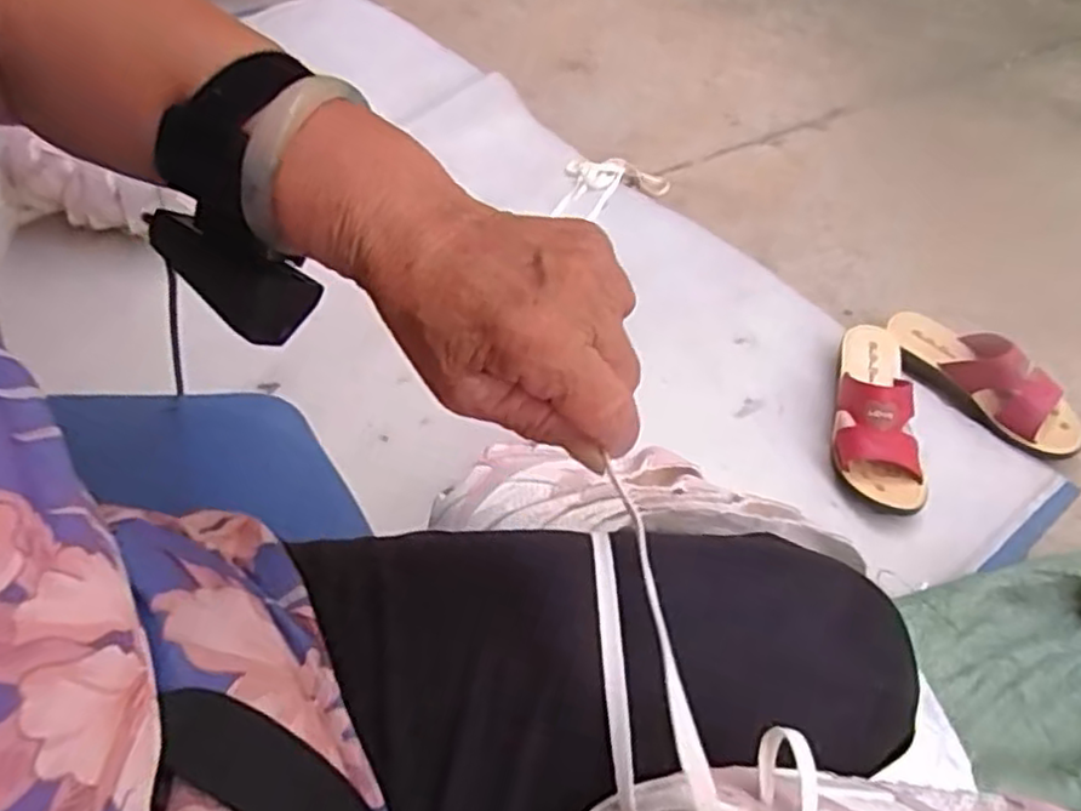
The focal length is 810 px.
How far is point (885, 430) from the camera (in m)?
0.81
